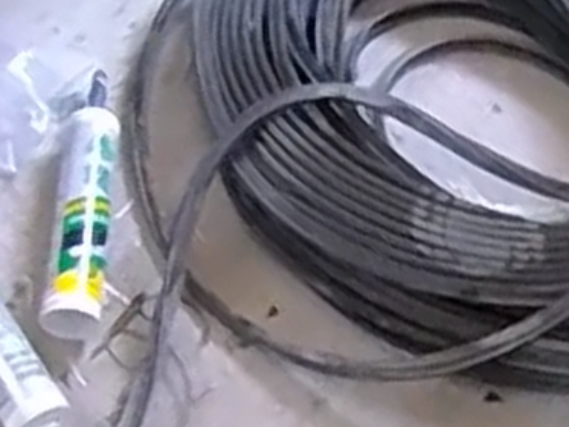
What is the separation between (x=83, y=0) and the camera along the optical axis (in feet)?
4.003

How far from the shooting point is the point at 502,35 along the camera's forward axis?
1.214 m

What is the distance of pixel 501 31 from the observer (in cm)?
121.4

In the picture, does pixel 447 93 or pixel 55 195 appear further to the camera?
pixel 447 93

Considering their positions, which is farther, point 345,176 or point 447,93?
point 447,93

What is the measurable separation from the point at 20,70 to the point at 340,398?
0.443 meters

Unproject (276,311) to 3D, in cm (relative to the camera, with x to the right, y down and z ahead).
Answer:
(-0.7, 8.5, 101.3)

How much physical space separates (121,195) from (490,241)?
1.080 ft

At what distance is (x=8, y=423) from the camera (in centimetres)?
87.1

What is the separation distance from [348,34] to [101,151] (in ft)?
1.004

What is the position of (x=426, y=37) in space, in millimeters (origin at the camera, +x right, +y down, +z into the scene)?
(148, -184, 1218)

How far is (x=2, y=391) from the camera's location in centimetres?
88.0

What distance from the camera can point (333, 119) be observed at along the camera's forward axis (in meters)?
1.010

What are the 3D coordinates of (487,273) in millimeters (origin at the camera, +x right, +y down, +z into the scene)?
(165, 49, 954)

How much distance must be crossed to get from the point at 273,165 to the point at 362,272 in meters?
0.122

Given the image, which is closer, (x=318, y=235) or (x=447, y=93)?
(x=318, y=235)

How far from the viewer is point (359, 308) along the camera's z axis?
1010 millimetres

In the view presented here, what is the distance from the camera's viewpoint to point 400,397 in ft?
3.234

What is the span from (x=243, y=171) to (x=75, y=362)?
0.713 feet

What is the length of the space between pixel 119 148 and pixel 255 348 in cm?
23.1

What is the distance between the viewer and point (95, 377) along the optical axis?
0.959 meters
